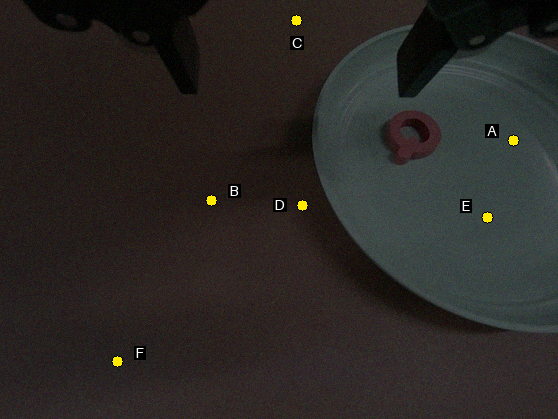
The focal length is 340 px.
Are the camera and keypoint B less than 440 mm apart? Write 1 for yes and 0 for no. 1
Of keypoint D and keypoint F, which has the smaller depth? Keypoint F.
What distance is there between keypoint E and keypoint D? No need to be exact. 111 mm.
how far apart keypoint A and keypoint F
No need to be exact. 270 mm.
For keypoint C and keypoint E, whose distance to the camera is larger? Keypoint C.
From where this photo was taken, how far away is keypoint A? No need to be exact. 221 mm.
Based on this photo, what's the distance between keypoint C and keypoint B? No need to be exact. 167 mm.
